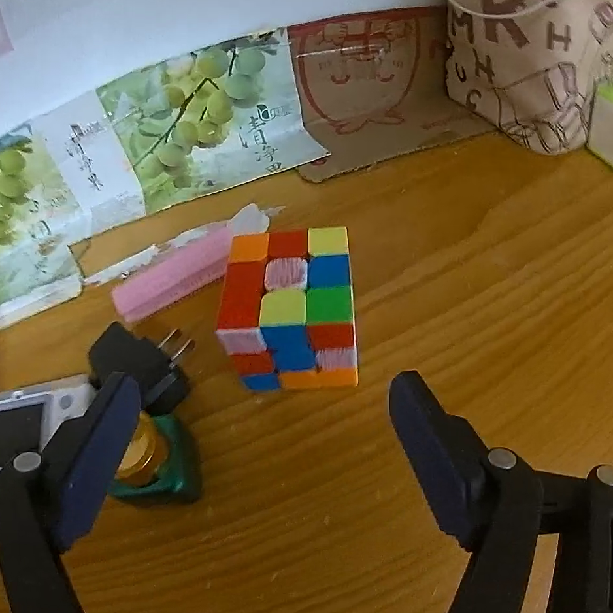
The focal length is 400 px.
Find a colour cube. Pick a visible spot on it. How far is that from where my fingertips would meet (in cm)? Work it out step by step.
Where the fingertips would meet: pixel (269, 380), depth ~ 12.9 cm
Colour cube: pixel (287, 302), depth ~ 15.6 cm
Ahead = object depth - fingertip depth = 15.6 - 12.9 = 2.7 cm
Right of the fingertips ~ 0.7 cm
Down from the fingertips ~ -2.4 cm
Straight-line distance = sqrt(ahead**2 + right**2 + down**2) = sqrt(2.7**2 + 0.7**2 + (-2.4)**2) = 3.7 cm
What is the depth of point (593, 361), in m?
0.154
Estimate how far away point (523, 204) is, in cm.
24.0
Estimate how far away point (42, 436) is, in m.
0.167
